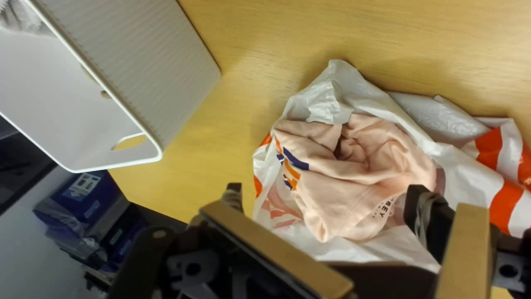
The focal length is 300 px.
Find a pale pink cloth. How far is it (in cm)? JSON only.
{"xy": [366, 160], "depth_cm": 36.7}
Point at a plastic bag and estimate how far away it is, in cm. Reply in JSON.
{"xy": [340, 94], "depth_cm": 34.6}
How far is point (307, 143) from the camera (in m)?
0.36
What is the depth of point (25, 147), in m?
3.86
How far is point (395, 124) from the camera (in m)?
0.34
